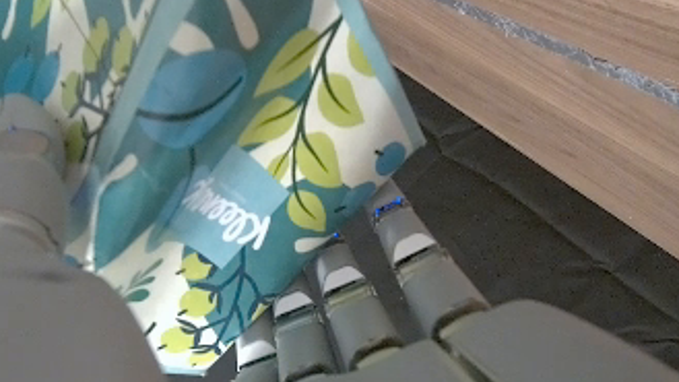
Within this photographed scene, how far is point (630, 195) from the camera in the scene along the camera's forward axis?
1.632 feet

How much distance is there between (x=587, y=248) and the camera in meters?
0.574

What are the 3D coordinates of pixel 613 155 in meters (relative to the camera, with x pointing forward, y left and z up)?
(0.466, -0.252, 0.026)

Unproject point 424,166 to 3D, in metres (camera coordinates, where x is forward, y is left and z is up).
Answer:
(0.751, -0.128, 0.031)

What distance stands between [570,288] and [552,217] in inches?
3.47

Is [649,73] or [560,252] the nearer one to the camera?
[649,73]

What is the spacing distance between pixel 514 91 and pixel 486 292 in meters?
0.228

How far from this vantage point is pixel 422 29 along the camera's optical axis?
0.629 metres

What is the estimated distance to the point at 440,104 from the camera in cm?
79.1

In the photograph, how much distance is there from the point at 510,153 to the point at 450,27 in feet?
0.694

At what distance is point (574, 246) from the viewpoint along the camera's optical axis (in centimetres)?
58.1

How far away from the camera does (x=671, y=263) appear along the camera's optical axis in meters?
0.524

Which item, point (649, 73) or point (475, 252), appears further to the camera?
point (475, 252)

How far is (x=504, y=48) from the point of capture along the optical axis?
1.587 ft

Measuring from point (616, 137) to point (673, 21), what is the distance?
0.160 meters

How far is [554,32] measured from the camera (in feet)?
1.307
